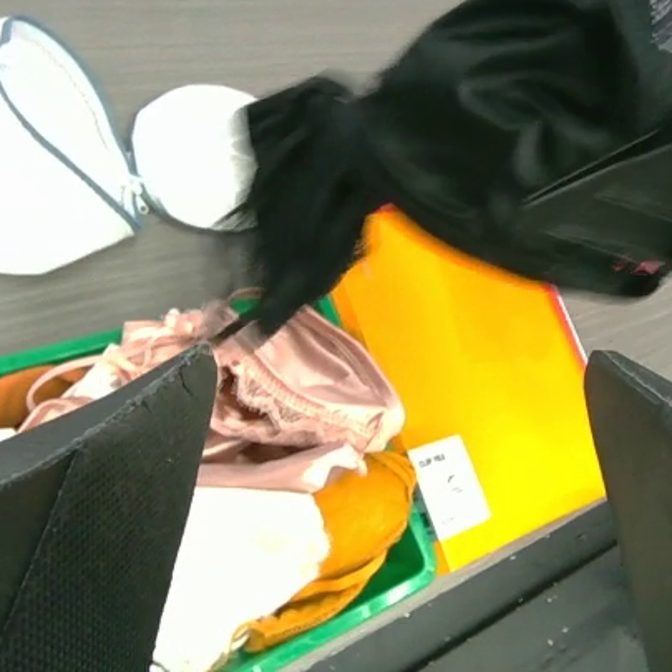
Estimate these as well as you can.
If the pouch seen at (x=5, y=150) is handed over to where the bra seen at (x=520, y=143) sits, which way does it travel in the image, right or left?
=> Right
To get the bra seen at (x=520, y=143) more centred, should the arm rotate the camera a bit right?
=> Yes
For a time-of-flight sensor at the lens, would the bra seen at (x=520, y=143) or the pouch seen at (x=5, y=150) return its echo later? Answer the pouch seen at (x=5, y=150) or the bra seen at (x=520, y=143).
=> The pouch
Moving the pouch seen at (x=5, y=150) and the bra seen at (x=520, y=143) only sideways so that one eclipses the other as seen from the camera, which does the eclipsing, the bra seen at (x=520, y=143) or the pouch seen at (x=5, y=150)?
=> The bra
